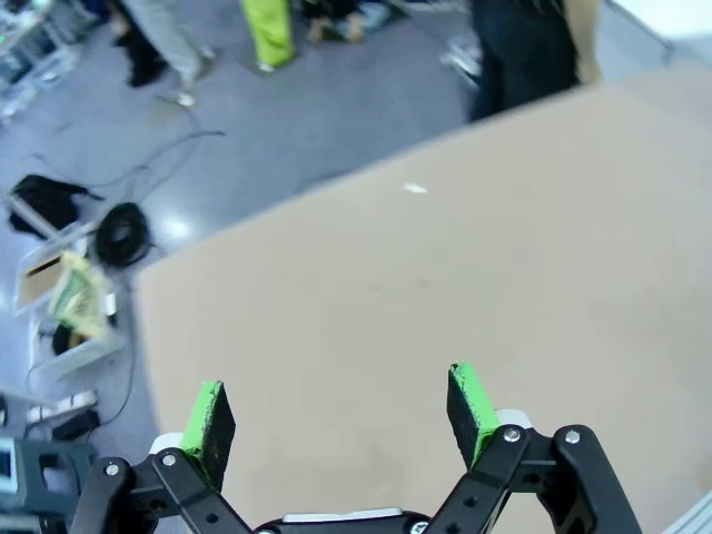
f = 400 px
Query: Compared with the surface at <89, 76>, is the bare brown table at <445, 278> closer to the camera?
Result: yes
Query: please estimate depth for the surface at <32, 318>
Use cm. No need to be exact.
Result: The distance between the lens and the surface at <32, 318> is 163cm.
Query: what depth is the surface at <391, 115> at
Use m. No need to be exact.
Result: The surface at <391, 115> is at a depth of 1.82m.
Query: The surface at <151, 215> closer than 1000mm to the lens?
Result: no
